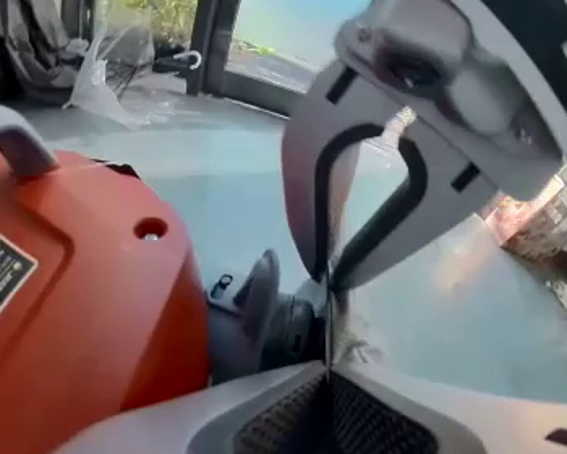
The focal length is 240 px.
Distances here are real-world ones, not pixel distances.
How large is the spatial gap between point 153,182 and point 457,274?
111.5 cm

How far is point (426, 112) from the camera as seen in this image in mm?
87

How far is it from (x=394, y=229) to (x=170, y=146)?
3.061 ft

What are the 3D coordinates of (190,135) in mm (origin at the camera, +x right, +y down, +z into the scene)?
(-372, -361, 948)

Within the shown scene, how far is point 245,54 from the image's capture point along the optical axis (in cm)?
115.3

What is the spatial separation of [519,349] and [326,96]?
1.097 m

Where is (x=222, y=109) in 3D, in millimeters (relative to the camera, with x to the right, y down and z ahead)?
(-312, -584, 1187)

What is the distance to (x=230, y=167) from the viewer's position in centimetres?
86.6

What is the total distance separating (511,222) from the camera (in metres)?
1.024

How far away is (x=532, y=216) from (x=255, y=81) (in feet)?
5.354

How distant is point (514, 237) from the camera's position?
99.8cm

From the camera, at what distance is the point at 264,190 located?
827mm

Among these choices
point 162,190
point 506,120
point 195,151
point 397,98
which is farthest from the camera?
point 195,151

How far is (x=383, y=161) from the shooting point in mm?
1300

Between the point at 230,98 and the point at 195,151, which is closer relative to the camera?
the point at 195,151

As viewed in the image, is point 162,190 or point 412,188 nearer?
point 412,188

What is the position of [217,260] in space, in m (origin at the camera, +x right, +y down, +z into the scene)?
(-0.160, 0.079, 0.594)

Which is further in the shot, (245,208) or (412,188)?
(245,208)

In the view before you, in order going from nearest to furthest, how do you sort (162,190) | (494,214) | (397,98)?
1. (397,98)
2. (162,190)
3. (494,214)

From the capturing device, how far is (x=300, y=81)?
121.3cm

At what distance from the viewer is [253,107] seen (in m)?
1.293

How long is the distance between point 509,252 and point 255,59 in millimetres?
1776

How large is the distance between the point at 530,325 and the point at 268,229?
1.173 m
